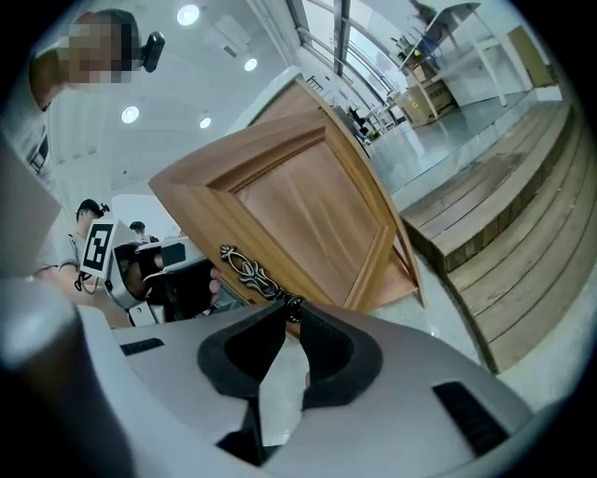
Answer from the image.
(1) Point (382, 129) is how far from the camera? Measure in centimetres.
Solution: Depth: 318.1 centimetres.
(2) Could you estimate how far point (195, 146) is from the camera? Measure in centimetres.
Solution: Its depth is about 507.5 centimetres.
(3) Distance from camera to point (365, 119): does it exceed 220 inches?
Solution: No
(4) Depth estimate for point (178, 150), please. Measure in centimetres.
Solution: 465.0 centimetres from the camera.
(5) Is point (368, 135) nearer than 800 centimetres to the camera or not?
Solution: Yes
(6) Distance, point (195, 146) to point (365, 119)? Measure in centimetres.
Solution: Roughly 709.8 centimetres.
